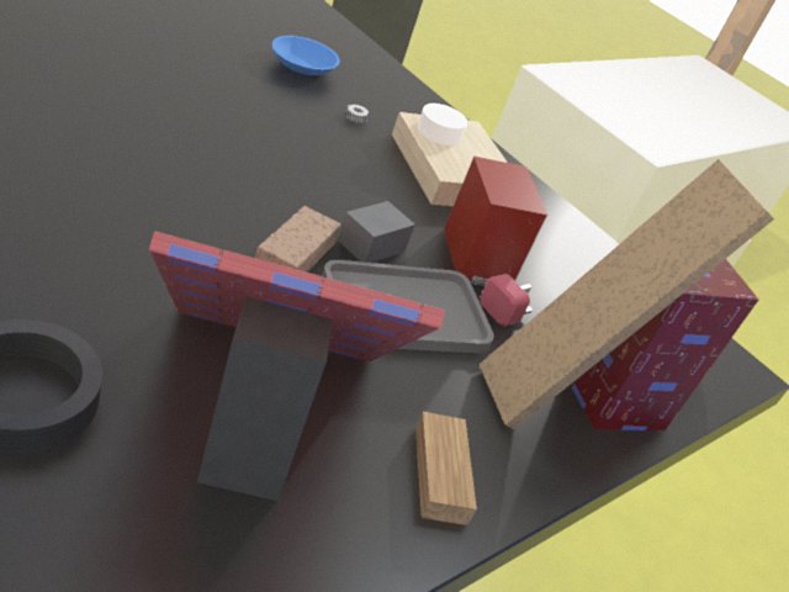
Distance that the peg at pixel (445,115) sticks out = 2 cm
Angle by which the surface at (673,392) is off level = 90 degrees
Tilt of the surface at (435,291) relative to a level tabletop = 0 degrees
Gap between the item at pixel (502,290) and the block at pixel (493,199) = 2 cm
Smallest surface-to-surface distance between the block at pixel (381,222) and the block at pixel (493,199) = 5 cm
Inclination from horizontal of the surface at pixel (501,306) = 90 degrees
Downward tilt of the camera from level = 36 degrees
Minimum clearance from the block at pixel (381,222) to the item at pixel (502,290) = 9 cm
